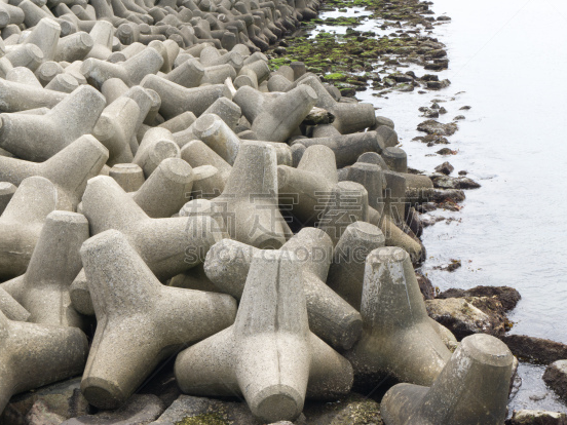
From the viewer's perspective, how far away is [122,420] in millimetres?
2397

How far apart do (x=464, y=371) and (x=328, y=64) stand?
8247mm

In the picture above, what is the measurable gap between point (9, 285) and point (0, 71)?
2.34m

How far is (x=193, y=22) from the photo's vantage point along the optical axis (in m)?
9.06

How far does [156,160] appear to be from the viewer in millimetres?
3816

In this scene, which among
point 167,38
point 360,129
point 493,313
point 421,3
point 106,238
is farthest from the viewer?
point 421,3

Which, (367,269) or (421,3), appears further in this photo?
(421,3)

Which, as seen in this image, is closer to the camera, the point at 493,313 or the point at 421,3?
the point at 493,313

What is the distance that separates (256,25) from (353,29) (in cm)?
318

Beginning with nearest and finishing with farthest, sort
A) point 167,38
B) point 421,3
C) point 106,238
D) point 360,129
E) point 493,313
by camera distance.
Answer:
point 106,238
point 493,313
point 360,129
point 167,38
point 421,3

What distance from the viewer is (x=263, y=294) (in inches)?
98.4

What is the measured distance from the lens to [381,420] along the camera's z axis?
8.08 feet

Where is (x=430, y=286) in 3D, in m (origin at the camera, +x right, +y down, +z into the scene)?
(0.82, 0.42, 3.86)

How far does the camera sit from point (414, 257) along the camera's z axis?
4242 mm

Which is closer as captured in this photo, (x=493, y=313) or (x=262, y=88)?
(x=493, y=313)

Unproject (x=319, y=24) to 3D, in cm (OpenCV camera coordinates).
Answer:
(73, -373, 1390)

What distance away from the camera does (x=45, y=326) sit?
2643mm

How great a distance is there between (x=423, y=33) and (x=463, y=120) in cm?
594

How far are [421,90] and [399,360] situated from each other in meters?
6.75

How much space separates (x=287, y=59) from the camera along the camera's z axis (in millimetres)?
10040

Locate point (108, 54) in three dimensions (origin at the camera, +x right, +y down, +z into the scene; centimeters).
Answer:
(-156, -140, 630)

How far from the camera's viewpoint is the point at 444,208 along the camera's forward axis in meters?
5.30

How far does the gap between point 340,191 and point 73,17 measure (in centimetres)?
444
